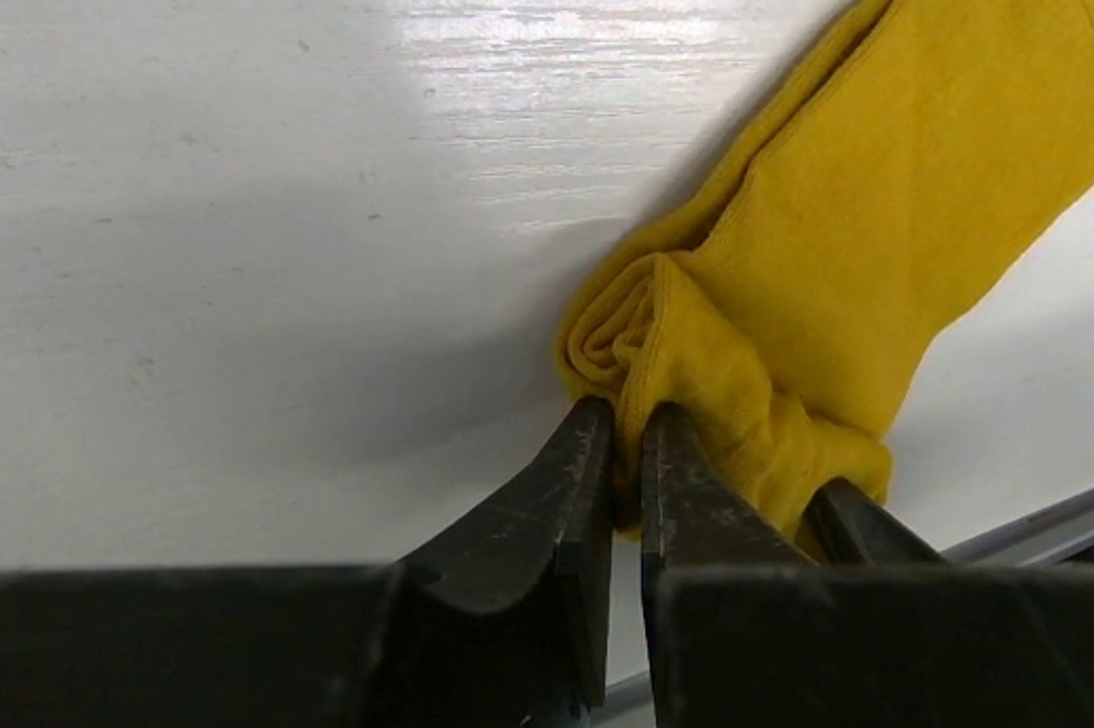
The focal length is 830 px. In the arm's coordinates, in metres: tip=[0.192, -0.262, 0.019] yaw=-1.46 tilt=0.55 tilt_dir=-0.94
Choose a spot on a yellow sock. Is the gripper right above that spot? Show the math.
Yellow sock: pixel (1023, 47)
Where the gripper would land: (601, 374)
Error right in the image: about 0.084 m
Error up in the image: about 0.052 m
Image right, in the arm's axes = (cos(yaw), sin(yaw)) = (cos(-1.46), sin(-1.46)) = (0.111, -0.994)
Image up, in the arm's axes = (-sin(yaw), cos(yaw)) = (0.994, 0.111)
Move = error right * image right + error up * image up = 0.084 * (0.111, -0.994) + 0.052 * (0.994, 0.111) = (0.061, -0.078) m
New position = tip + move = (0.192, -0.262) + (0.061, -0.078) = (0.253, -0.340) m
Length of the move = sqrt(0.061^2 + (-0.078)^2) = 0.099 m
Lined up (within 0.02 m)? 0.099 >= 0.02, so no
